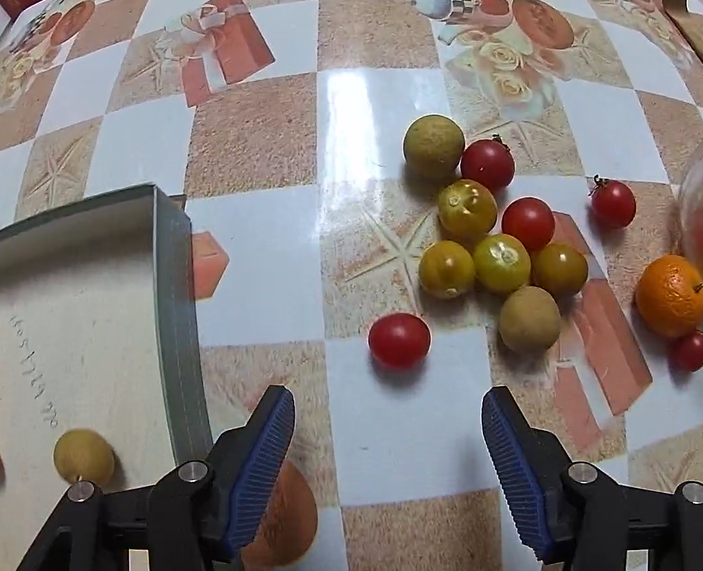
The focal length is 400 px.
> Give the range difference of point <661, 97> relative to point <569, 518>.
About 4.8 in
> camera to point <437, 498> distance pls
About 5.6 in
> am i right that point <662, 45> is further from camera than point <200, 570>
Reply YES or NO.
YES
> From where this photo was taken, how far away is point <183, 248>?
About 6.2 in
